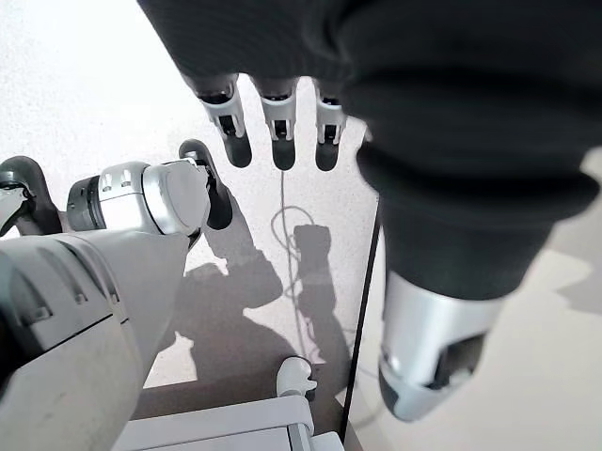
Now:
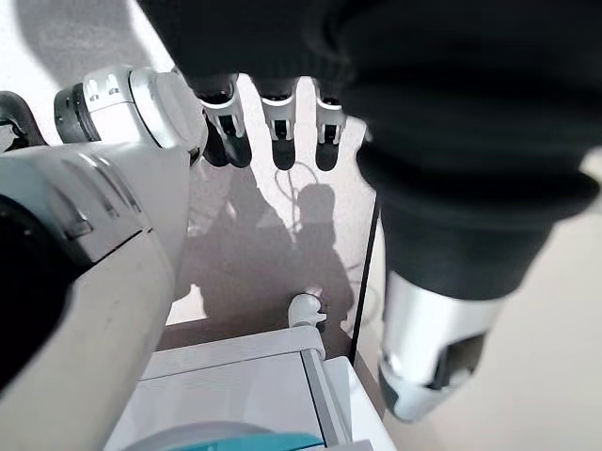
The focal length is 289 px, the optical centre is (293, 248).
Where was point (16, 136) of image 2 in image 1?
[25, 199]
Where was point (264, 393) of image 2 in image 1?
out of view
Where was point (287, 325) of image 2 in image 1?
[275, 394]
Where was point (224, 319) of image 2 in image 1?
[209, 383]
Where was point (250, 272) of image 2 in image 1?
[240, 331]
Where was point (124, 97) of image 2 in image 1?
[135, 189]
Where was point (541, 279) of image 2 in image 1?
[532, 367]
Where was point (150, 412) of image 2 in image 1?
out of view
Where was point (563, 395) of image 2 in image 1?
out of view
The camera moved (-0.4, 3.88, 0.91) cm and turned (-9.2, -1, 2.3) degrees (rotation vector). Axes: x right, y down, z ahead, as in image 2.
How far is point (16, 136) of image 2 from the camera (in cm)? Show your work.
Same point in image 1: (25, 199)
Lens distortion: too large to triangulate
Depth by eye ≈ 55.7 cm
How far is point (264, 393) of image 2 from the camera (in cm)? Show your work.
Same point in image 1: out of view, so can't triangulate
Depth by eye ≈ 60.5 cm
